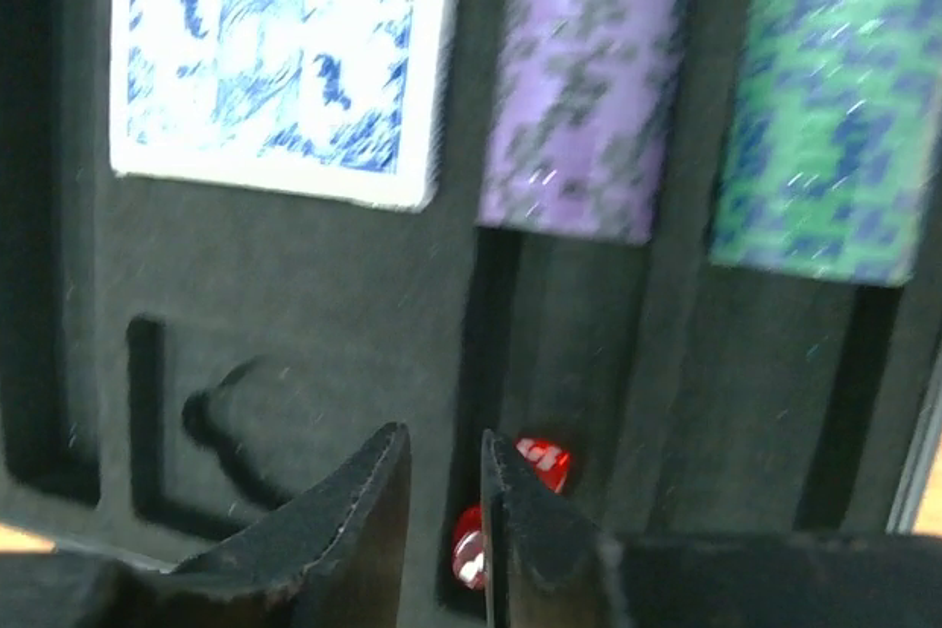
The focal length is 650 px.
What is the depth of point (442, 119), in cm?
15.2
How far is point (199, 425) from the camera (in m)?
0.209
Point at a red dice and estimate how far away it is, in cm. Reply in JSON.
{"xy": [468, 563], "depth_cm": 18.0}
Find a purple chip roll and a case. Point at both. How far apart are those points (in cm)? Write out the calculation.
Purple chip roll: at (590, 60), depth ≈ 12.8 cm
Case: at (52, 326), depth ≈ 22.4 cm
Gap in the image plane ≈ 17.5 cm
Depth gap = 22.4 − 12.8 = 9.6 cm
Straight-line distance = √(gap in the image plane² + depth gap²) = √(17.5² + 9.6²) = 20.0 cm
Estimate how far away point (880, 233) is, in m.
0.122
